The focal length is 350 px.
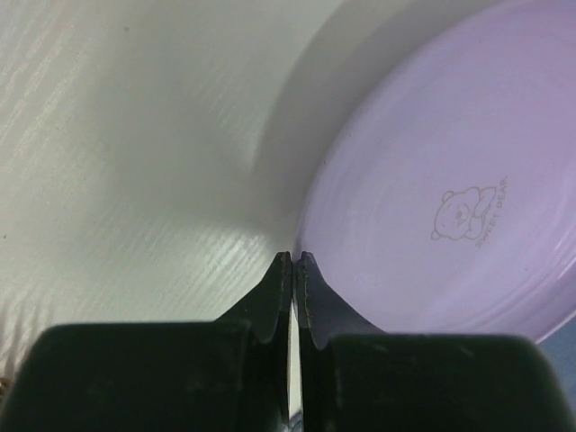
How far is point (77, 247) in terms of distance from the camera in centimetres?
13.5

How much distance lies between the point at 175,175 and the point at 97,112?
0.033 metres

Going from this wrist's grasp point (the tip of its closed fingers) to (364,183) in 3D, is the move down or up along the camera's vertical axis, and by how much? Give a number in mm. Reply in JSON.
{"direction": "up", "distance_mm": 34}

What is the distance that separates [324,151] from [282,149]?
1.9cm

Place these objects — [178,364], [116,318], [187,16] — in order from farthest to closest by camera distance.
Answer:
[116,318] → [187,16] → [178,364]

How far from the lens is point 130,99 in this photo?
0.118 metres

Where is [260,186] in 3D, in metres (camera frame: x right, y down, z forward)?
(-0.013, -0.012, 0.146)

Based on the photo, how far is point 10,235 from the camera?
12.6cm

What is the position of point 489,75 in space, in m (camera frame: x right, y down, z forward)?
(0.079, -0.057, 0.140)

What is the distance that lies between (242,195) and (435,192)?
8.8 cm

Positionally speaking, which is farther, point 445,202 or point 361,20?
point 445,202

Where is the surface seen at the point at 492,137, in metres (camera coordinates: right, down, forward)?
(0.089, -0.035, 0.154)

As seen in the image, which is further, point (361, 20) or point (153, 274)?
point (153, 274)

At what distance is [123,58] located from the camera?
0.112 meters

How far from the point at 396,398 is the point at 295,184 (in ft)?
0.408

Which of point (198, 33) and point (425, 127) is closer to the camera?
point (198, 33)

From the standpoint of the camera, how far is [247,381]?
0.039 m

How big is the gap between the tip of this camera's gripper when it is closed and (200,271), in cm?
4.3

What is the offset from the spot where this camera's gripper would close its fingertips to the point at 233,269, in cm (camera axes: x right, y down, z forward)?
(-2.8, 0.5, 1.1)

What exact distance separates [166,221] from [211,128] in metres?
0.042

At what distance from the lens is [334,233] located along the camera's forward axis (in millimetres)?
160

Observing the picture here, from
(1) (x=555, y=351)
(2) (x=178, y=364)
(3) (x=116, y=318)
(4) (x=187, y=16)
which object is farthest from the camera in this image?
(1) (x=555, y=351)

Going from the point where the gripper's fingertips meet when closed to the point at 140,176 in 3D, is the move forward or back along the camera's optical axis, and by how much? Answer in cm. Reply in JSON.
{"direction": "back", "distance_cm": 1.9}

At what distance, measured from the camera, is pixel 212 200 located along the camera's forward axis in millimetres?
142

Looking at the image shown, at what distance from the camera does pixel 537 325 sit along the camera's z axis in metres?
0.223

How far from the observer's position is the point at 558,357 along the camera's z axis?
291 millimetres

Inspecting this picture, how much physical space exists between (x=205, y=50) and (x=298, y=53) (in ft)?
0.108
